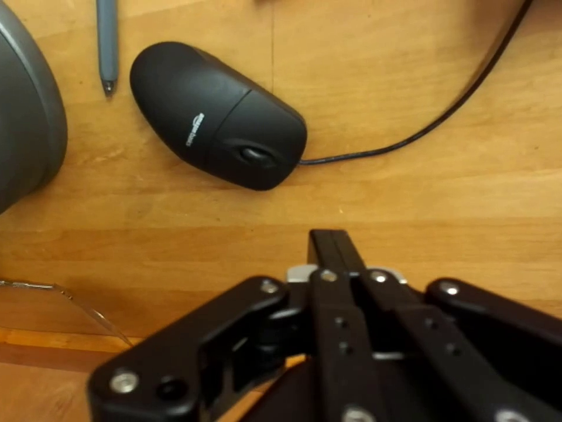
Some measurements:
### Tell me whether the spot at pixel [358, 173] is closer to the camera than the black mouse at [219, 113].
nope

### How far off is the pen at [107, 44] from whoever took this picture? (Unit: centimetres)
approx. 23.2 centimetres

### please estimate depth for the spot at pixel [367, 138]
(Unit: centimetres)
approx. 24.3 centimetres

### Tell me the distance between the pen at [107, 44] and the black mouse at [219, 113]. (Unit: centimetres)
approx. 7.8 centimetres

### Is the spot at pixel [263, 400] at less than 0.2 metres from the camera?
yep

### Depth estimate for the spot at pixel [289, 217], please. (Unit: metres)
approx. 0.287 metres

